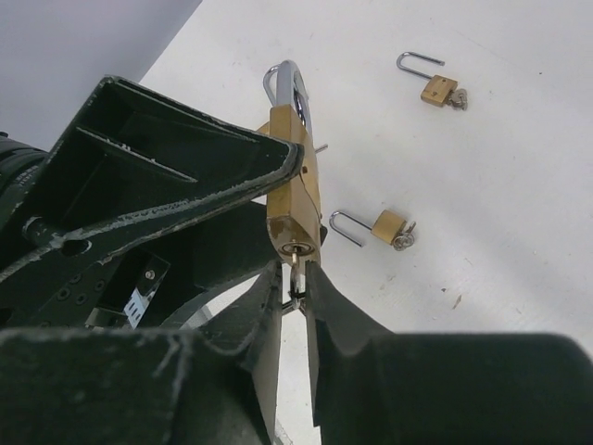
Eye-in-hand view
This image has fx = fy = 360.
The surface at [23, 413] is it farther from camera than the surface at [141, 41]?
No
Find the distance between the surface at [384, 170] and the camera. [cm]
Approximately 40.3 centimeters
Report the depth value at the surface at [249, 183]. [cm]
Approximately 12.4 centimeters
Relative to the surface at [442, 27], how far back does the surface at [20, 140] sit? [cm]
Approximately 26.3 centimeters
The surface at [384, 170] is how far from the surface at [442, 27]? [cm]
Approximately 17.7 centimeters
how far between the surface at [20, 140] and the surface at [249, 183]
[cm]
Approximately 75.6 centimeters
